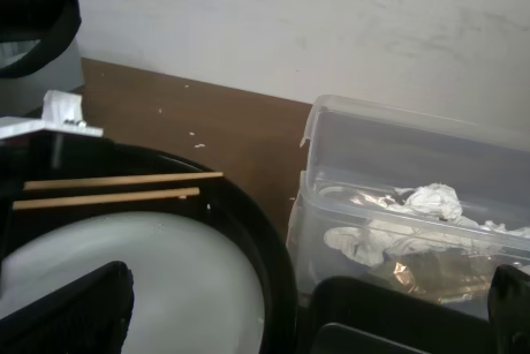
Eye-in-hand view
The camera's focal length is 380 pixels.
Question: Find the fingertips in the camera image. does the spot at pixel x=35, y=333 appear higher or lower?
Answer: lower

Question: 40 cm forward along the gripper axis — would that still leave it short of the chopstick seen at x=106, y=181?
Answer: no

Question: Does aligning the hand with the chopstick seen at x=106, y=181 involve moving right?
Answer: no

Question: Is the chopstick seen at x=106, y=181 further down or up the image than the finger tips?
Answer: up

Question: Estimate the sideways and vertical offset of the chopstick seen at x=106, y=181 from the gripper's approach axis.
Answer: 19.1 cm to the left / 10.5 cm down

